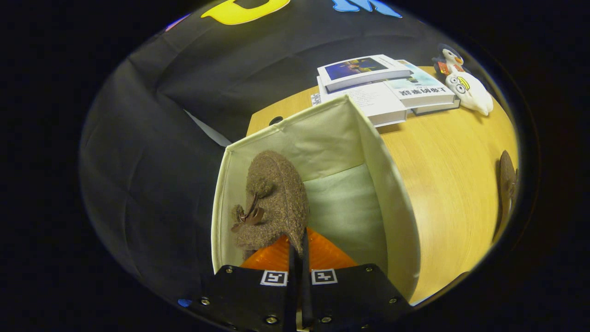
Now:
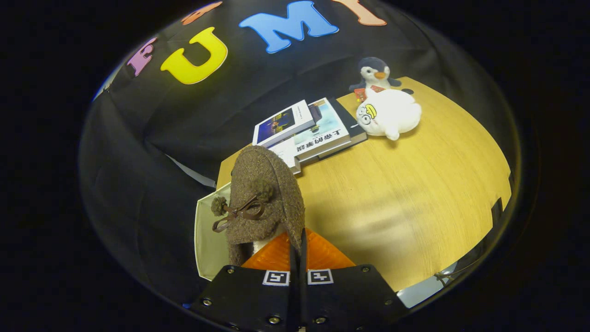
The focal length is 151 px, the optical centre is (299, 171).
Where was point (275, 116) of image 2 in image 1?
[348, 61]
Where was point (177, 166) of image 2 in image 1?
[193, 121]
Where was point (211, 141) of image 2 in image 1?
[244, 90]
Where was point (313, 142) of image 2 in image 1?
[420, 90]
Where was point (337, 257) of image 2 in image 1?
on the gripper
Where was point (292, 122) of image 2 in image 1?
[382, 67]
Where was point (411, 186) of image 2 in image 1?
out of view
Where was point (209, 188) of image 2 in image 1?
hidden
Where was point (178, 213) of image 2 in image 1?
[185, 180]
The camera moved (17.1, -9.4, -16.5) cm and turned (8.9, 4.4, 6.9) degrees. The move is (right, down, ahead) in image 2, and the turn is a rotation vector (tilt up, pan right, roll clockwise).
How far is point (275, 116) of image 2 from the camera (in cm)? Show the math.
In image 1: (348, 61)
Lens distortion: too large to triangulate
Depth by eye ≈ 54.1 cm
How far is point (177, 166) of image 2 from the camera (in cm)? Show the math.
In image 1: (193, 121)
Lens distortion: too large to triangulate
Depth by eye ≈ 79.2 cm
